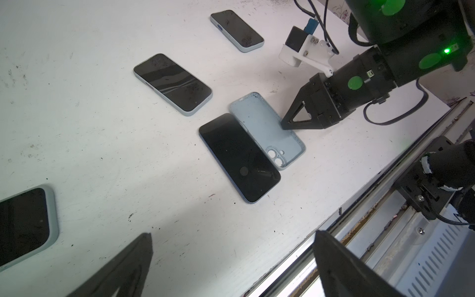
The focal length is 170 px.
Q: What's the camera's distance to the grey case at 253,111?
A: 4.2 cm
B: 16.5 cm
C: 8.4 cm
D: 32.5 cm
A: D
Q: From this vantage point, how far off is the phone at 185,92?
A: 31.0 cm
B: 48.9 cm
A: A
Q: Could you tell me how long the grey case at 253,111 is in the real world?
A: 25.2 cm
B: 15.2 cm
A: B
